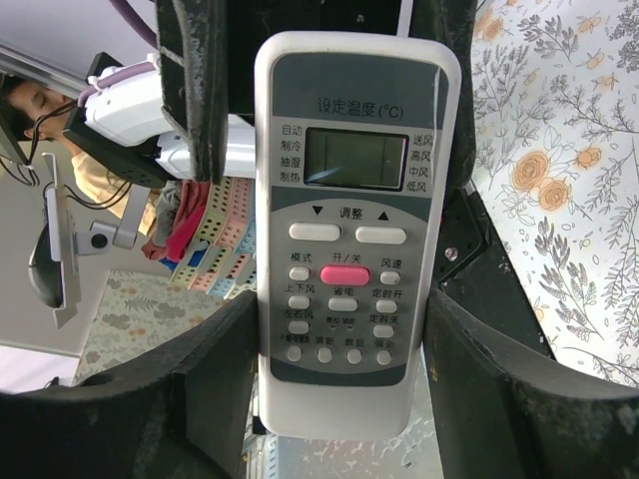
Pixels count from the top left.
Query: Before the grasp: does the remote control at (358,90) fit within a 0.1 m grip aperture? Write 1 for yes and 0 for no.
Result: 1
